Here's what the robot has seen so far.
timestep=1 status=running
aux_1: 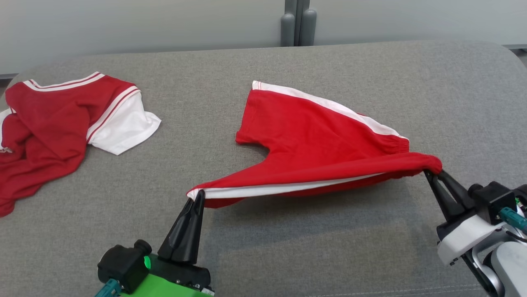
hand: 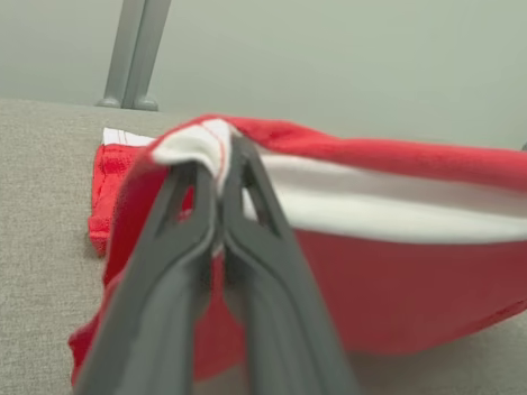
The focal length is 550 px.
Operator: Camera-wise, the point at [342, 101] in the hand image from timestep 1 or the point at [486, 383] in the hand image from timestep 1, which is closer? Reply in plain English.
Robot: The point at [486, 383] in the hand image from timestep 1, it seems.
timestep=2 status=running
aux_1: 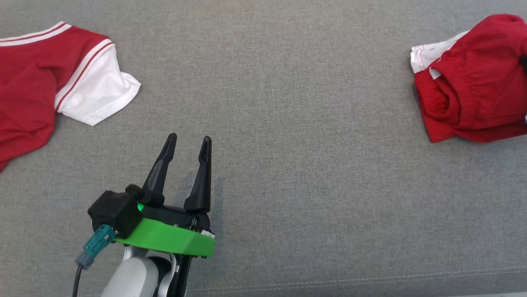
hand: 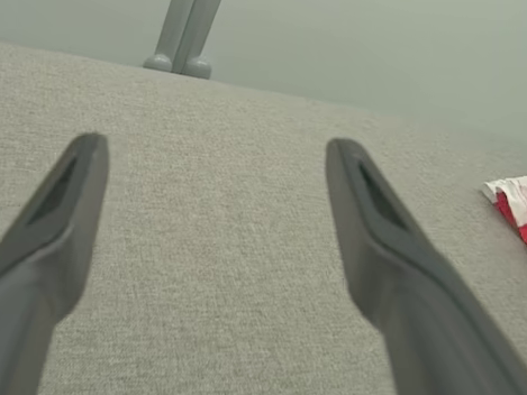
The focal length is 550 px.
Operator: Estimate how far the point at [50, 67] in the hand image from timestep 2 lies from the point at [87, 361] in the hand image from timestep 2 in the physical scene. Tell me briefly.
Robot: approx 21.1 cm
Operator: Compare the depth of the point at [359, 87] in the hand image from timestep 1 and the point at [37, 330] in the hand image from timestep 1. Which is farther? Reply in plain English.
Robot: The point at [359, 87] in the hand image from timestep 1, I'd say.
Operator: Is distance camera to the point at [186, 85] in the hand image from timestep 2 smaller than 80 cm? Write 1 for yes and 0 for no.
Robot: 1
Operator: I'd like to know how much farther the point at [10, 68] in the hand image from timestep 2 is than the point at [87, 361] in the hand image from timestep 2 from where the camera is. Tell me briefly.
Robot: Approximately 11.8 cm.
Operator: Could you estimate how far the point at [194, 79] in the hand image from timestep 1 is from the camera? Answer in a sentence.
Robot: Its depth is about 78.0 cm.
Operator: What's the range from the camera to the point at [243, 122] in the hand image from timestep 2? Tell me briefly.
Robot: 36.9 cm.
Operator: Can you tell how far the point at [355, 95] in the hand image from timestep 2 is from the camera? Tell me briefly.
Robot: 81.5 cm or so.
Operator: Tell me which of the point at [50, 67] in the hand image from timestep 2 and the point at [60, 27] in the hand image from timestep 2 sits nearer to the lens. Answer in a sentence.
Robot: That would be the point at [50, 67] in the hand image from timestep 2.
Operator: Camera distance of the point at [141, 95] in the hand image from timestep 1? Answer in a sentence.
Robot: I'd say 75.5 cm.
